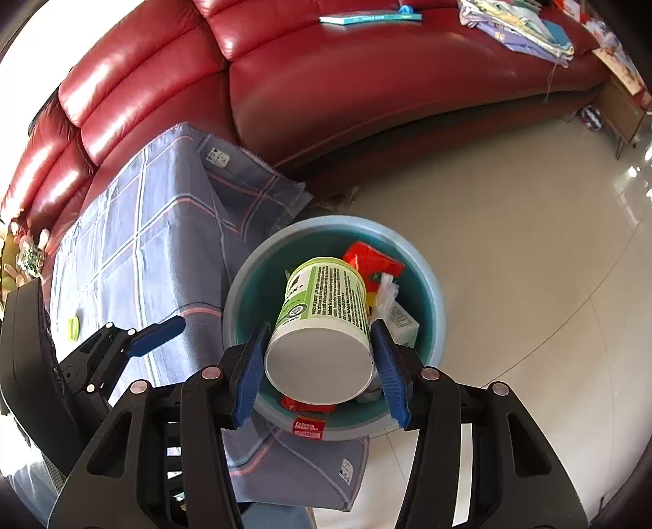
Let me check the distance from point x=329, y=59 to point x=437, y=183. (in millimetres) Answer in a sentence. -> The direct distance between point x=329, y=59 and point x=437, y=183 works out to 493 millimetres.
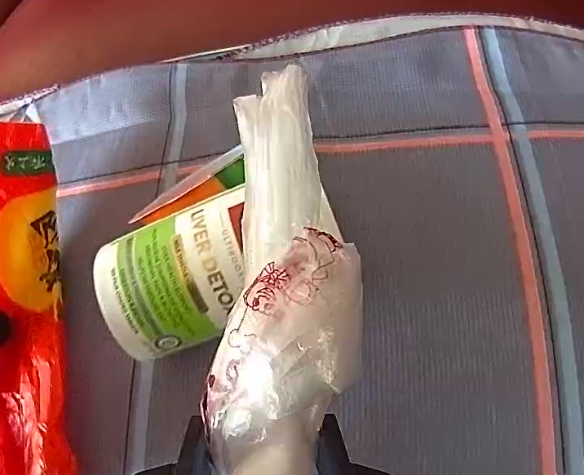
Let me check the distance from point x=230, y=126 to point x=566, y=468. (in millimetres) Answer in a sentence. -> The direct distance between point x=230, y=126 and point x=566, y=468 works out to 217 millimetres.
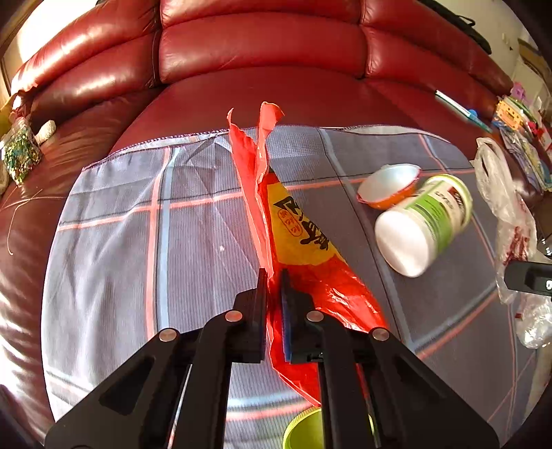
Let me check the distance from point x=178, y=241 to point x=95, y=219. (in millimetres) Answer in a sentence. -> The direct distance between point x=178, y=241 and point x=95, y=219 works out to 105 millimetres.
